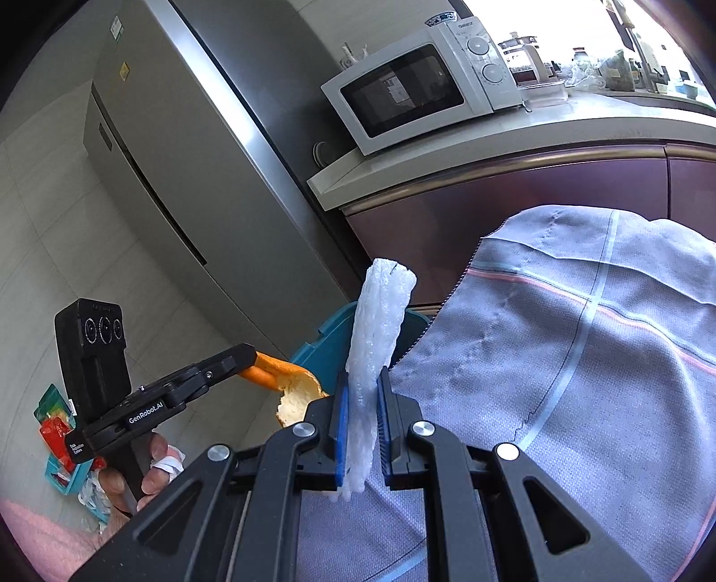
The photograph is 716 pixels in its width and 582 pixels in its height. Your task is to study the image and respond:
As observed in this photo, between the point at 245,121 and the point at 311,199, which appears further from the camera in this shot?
the point at 311,199

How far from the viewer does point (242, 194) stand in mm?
544

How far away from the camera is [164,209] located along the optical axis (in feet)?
2.42

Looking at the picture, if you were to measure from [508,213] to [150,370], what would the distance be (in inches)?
59.26

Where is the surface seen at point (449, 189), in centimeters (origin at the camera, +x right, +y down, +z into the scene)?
(16.7, -22.5, 45.6)

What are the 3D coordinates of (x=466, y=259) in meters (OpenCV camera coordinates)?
(0.231, -0.109, 0.557)

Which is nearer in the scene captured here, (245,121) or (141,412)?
(141,412)

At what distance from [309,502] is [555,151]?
1.851 feet

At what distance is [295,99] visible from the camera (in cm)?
56.3

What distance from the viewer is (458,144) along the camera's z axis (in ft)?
1.27

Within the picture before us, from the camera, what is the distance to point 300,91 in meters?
0.58

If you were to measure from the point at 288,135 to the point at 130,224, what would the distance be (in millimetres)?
986

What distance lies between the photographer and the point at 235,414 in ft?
4.57

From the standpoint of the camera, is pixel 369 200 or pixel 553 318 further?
pixel 369 200

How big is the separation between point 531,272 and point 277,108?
658mm

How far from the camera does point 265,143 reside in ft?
1.62

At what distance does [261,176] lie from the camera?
1.616ft

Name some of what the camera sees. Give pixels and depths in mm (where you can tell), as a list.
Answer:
- grey fridge (179, 156): 514 mm
- white foam fruit net (376, 340)
- cloth-covered table (582, 358): 138 mm
